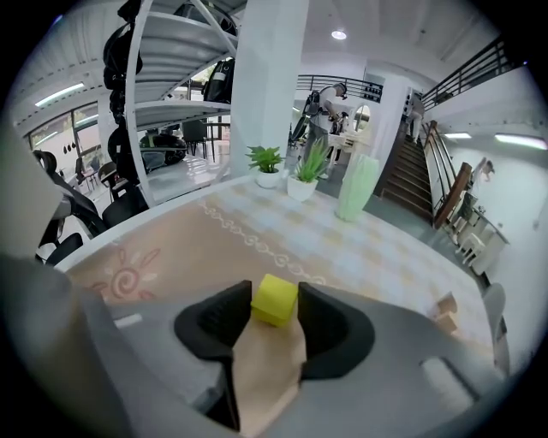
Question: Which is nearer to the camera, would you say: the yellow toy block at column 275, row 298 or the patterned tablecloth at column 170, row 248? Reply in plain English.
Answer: Out of the yellow toy block at column 275, row 298 and the patterned tablecloth at column 170, row 248, closest to the camera is the yellow toy block.

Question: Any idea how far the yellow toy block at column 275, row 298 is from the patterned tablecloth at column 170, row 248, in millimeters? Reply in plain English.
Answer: Measured in 3D, the distance from the yellow toy block at column 275, row 298 to the patterned tablecloth at column 170, row 248 is 144 mm.

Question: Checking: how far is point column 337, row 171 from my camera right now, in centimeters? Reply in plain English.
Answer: From where the picture was taken, point column 337, row 171 is about 267.9 cm away.

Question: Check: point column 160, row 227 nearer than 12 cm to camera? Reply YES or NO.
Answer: NO

